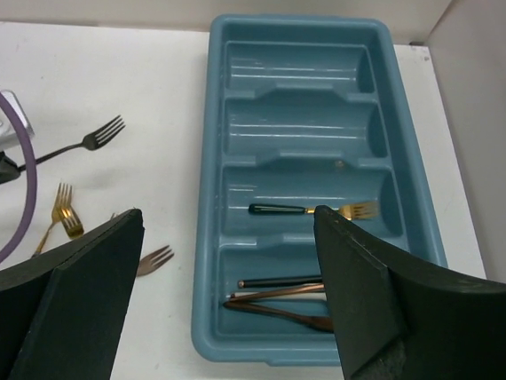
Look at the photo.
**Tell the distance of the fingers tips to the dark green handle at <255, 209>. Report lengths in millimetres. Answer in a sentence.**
From the fingertips, the distance to the dark green handle at <255, 209> comes to 369 millimetres.

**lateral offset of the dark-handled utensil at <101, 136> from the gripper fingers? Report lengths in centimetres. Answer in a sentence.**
Centering the tool tip on the dark-handled utensil at <101, 136> calls for a sideways translation of 17.1 centimetres left.

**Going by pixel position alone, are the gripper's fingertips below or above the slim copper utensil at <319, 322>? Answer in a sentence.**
The gripper's fingertips appear above the slim copper utensil at <319, 322> in the photo.

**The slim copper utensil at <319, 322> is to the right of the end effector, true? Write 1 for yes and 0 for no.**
1

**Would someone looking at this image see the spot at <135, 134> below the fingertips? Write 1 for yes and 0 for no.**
0.

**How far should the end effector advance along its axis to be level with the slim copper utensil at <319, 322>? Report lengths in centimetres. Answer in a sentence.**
Moving straight along its axis, the tool tip reaches the level of the slim copper utensil at <319, 322> after 5.0 centimetres.

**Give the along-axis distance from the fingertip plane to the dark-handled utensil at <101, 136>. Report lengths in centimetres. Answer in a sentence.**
Along the gripper's pointing direction, the dark-handled utensil at <101, 136> lies ahead of the fingertips by 23.9 centimetres.

